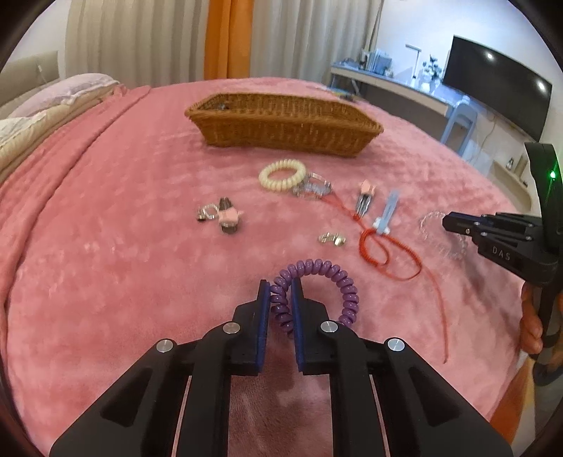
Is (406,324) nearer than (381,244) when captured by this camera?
Yes

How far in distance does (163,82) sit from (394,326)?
6.987 feet

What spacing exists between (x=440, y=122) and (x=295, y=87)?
1.137 metres

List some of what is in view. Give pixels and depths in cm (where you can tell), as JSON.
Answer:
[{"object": "purple coil bracelet", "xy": [331, 274]}, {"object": "pink bed", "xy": [105, 246], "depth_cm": 14.7}]

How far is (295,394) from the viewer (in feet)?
0.304

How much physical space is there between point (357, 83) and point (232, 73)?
1.353 m

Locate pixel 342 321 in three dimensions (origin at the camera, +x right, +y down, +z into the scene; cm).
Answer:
(3.5, 5.0, 11.2)

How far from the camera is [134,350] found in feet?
0.314

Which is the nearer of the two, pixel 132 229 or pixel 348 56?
pixel 132 229

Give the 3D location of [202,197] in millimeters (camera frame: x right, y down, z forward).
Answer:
(-80, -36, 207)

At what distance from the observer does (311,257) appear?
165 millimetres

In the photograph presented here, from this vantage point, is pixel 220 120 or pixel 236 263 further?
pixel 220 120

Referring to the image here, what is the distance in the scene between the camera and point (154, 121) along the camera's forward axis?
1.291ft

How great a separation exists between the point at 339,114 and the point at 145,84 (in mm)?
1885

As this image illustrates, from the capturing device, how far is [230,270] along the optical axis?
0.150 metres

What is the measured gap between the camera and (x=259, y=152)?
0.291 m

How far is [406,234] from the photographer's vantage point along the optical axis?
7.76 inches

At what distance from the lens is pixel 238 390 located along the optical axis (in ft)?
0.300
